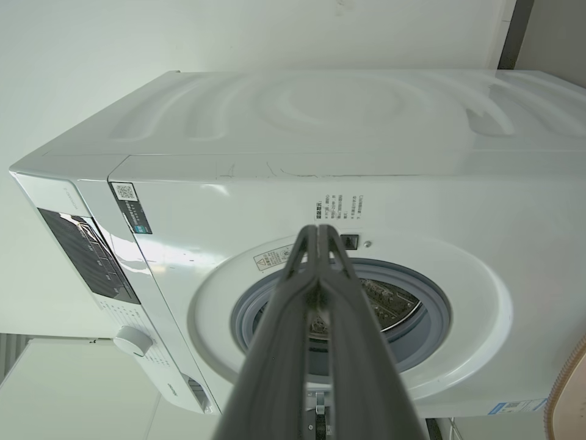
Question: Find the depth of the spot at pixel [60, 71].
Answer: Estimated at 79.9 cm.

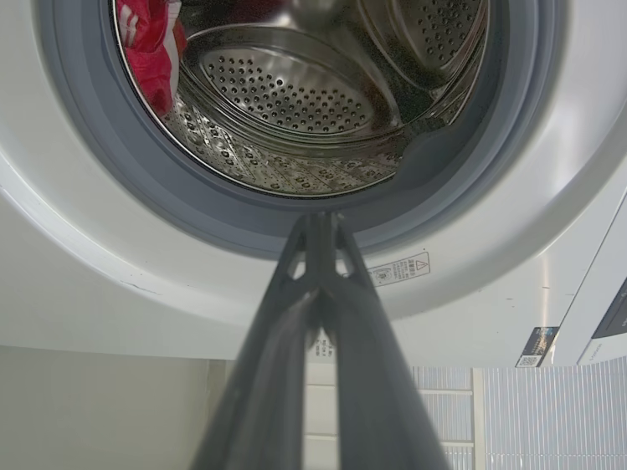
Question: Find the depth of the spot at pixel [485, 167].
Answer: Estimated at 30.2 cm.

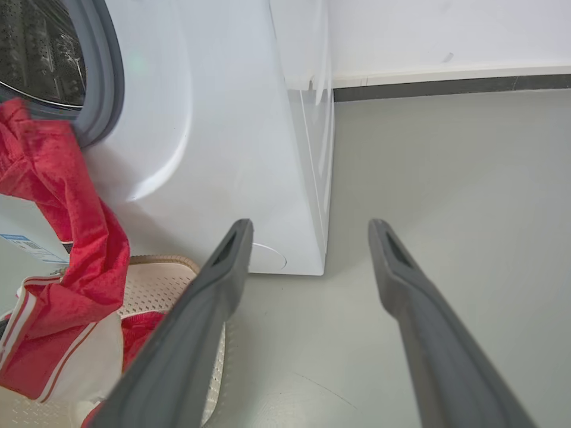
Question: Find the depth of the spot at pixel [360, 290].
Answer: Estimated at 50.7 cm.

